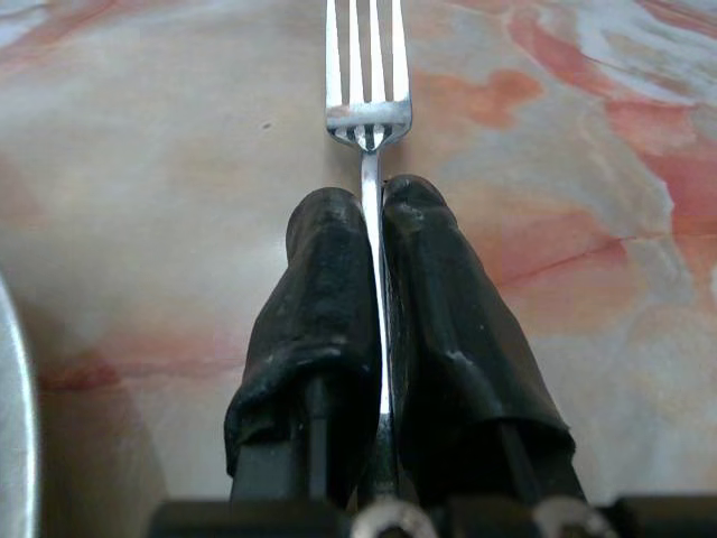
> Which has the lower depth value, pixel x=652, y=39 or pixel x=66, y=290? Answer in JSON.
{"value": "pixel x=66, y=290"}
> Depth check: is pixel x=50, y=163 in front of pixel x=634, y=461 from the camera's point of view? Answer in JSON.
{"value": false}
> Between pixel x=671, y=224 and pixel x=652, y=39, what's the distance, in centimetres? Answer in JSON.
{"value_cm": 12.4}
